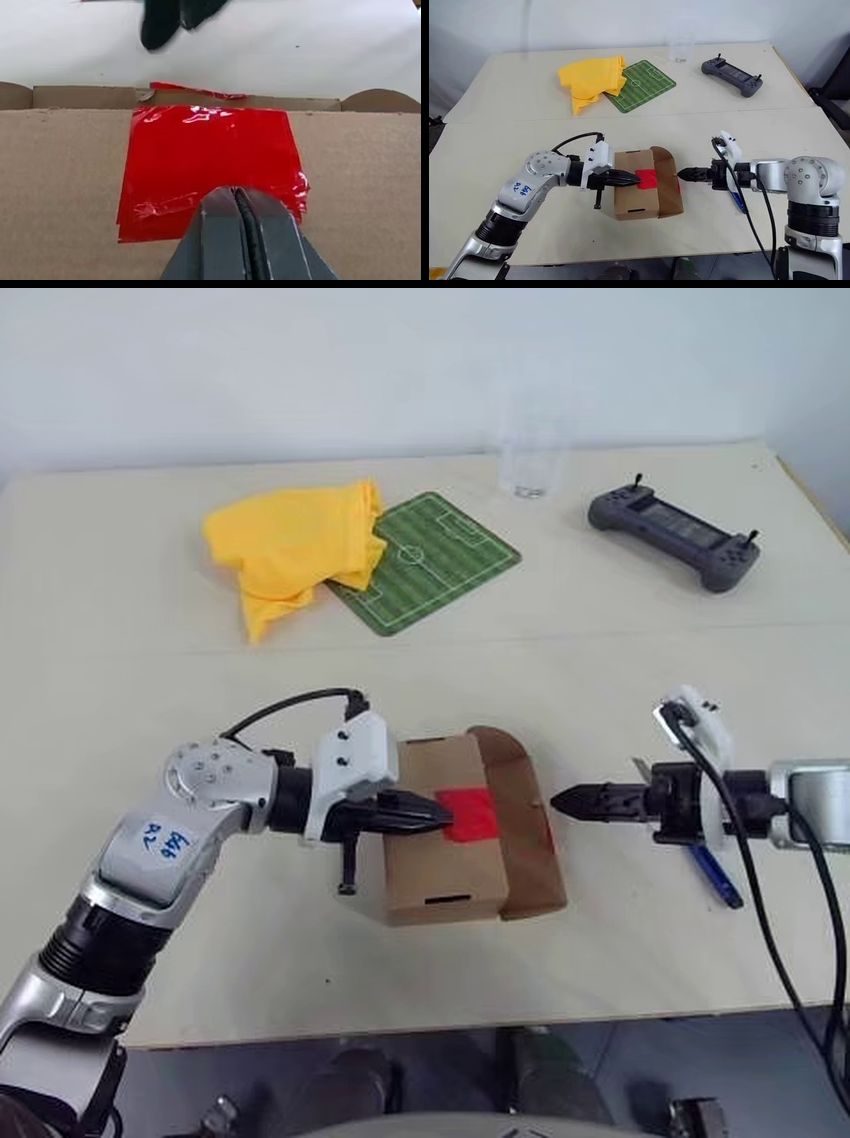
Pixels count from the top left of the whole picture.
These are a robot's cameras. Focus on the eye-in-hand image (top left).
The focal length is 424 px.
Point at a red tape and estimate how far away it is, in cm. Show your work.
Pixel: (211, 165)
Endpoints: (123, 176), (300, 161)
Size in pixels = sqrt((300 - 123)**2 + (176 - 161)**2) = 178 px
Real size ~ 4.9 cm
Depth = focal length * real size / size in pixels = 424 * 4.9 / 178 = 11.7 cm
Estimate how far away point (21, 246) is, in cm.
9.9
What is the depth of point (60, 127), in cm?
11.8
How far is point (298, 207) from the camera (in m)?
0.111
